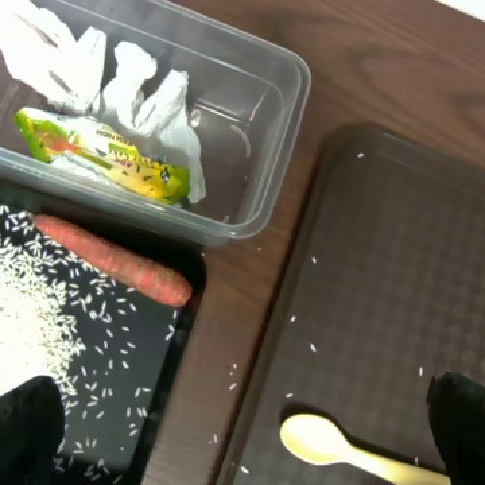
Would swinging the camera left bring the dark tray at (x=447, y=275) closer to the middle of the image? -> No
Which side edge of the frame is the dark tray at (x=447, y=275) closest to: right or left? -> Right
